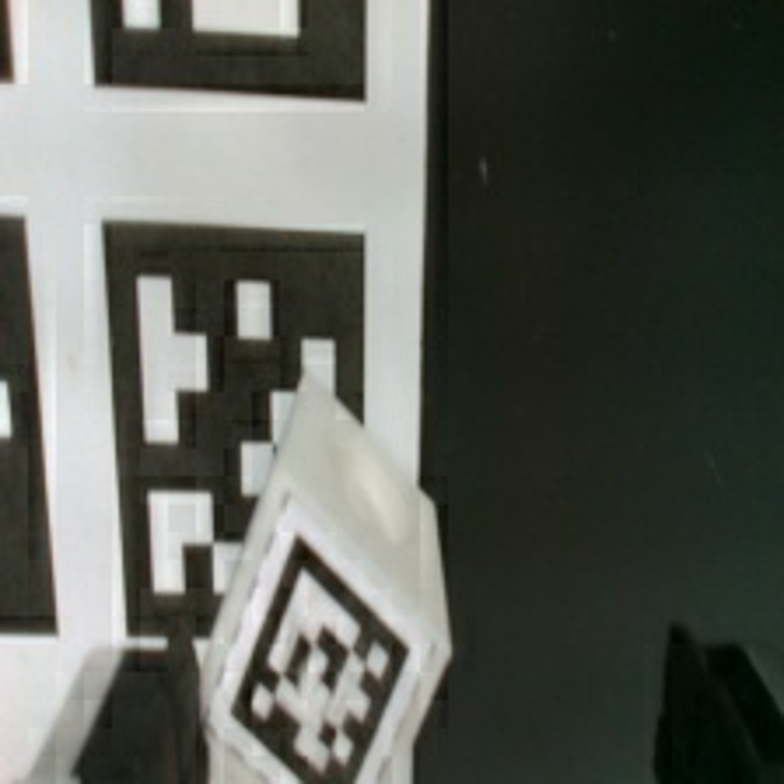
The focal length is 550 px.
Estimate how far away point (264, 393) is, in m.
0.11
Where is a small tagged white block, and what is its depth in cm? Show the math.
Location: (330, 645)
Opposite edges: (238, 570), (449, 645)
Size in pixels = sqrt((449 - 238)^2 + (645 - 570)^2) = 224 px
Real size: about 3.1 cm
Depth = focal length * real size / size in pixels = 550 * 3.1 / 224 = 7.6 cm
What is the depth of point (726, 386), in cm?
10.8
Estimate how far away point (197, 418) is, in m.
0.11
